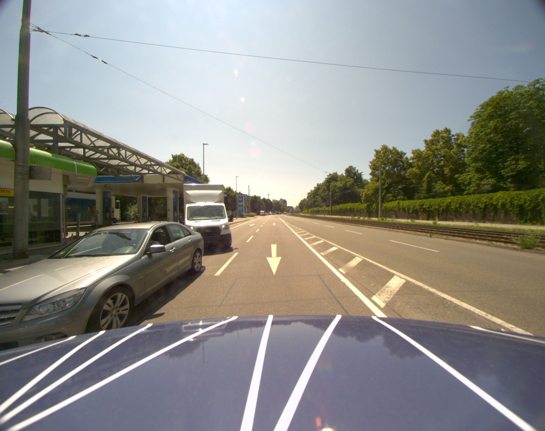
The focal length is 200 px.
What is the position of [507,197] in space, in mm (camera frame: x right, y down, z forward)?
(21328, -1615, 18379)

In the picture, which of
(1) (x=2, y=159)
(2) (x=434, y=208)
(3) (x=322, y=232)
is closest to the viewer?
(1) (x=2, y=159)

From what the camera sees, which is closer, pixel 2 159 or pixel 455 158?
pixel 2 159

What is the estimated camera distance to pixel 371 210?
1686 inches

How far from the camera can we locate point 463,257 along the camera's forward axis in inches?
282

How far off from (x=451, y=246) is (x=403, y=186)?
33.3 meters

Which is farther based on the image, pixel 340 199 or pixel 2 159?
pixel 340 199

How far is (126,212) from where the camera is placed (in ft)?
144

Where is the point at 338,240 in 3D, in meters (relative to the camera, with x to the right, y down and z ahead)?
(3.70, 1.41, 11.33)

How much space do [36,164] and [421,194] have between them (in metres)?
39.5

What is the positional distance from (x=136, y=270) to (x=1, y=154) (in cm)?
769

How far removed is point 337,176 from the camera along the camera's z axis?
3115 inches

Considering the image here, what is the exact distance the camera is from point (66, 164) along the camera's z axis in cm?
844

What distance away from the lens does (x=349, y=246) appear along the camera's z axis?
923 cm

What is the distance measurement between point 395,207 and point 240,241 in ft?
105

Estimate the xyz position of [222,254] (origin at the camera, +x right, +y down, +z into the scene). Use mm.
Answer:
(-2091, 1644, 8492)

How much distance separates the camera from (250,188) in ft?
228

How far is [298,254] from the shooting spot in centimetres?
801

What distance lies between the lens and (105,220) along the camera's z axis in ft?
84.2

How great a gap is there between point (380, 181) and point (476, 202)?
18.3 metres

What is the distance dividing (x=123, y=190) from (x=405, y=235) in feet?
103

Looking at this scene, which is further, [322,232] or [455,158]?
[455,158]

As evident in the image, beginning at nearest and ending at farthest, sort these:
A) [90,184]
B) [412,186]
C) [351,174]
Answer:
1. [90,184]
2. [412,186]
3. [351,174]
